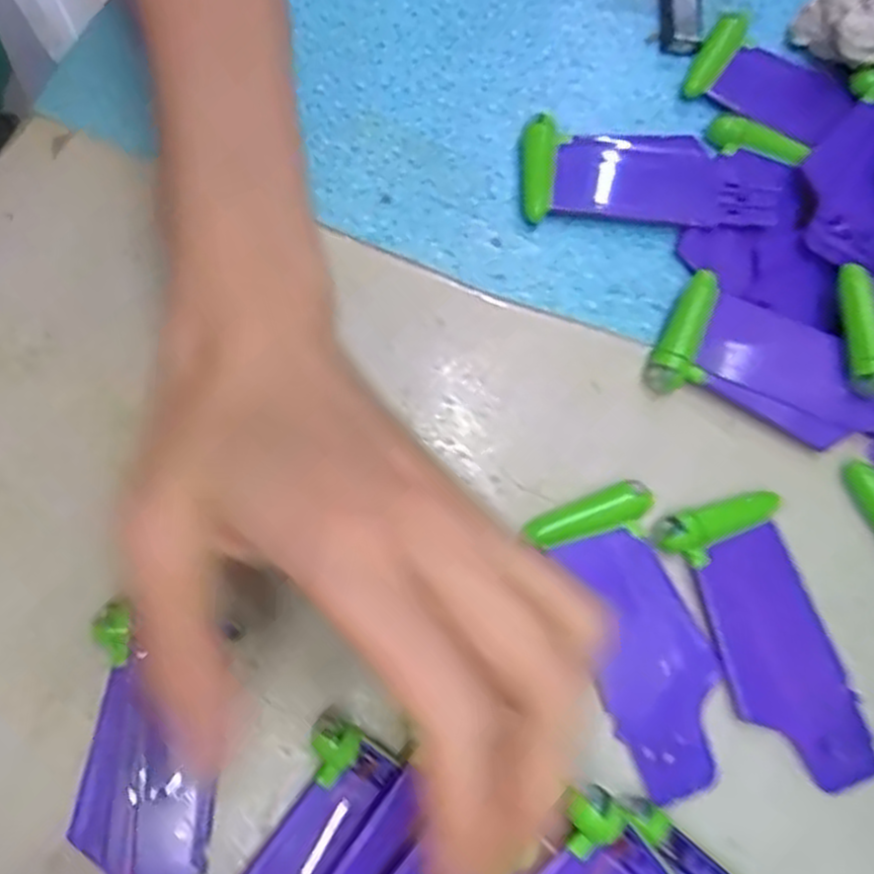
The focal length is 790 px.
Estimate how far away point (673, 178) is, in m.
0.287
